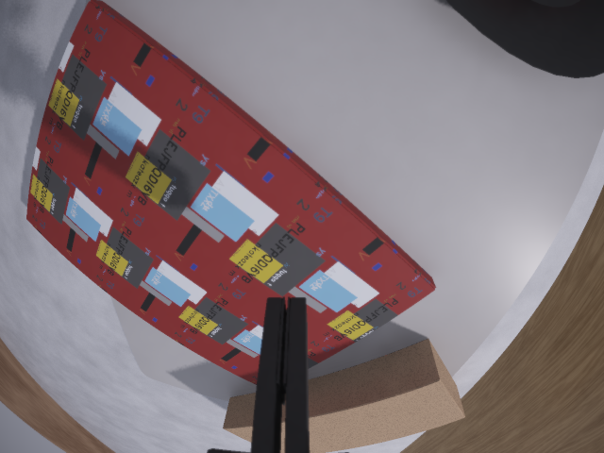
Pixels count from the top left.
Question: Camera distance of the book at [200, 207]? (Unit: inches)
Answer: 5.2

Question: closer one? the spot at pixel [221, 321] / the spot at pixel [165, 222]
Answer: spot at pixel [165, 222]

Question: the depth at the spot at pixel [578, 201]? (Unit: inches)
Answer: 4.7

Question: What's the distance between the spot at pixel [257, 313] and the box at [368, 402]? (Unit: inches)
Answer: 3.8

Question: Work out how far the box at [368, 402] is from the camera's viewpoint. (Unit: inches)
Answer: 6.6

Question: How far away does the spot at pixel [257, 313] sit from the point where this was shot? (Unit: inches)
Answer: 6.5

